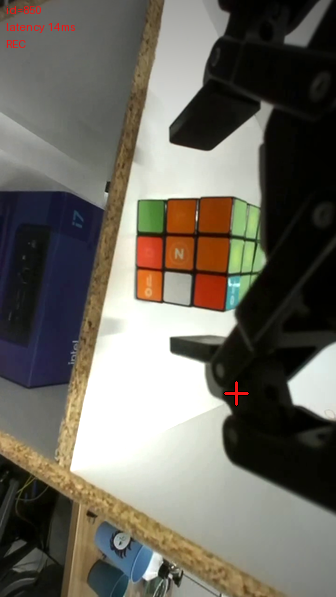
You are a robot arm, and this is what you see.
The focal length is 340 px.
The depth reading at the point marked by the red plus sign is 107 mm.
